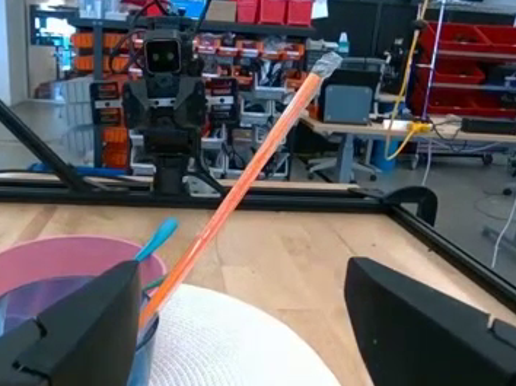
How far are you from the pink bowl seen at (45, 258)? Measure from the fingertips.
34.8 centimeters
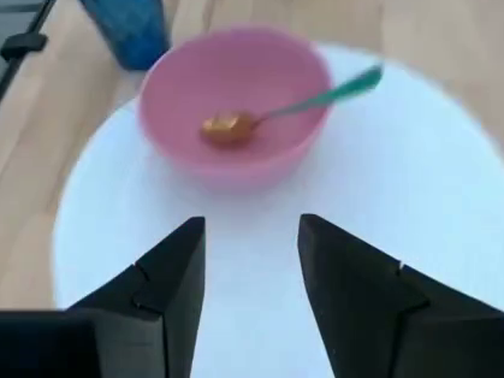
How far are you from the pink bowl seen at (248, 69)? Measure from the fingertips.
26.3 centimeters
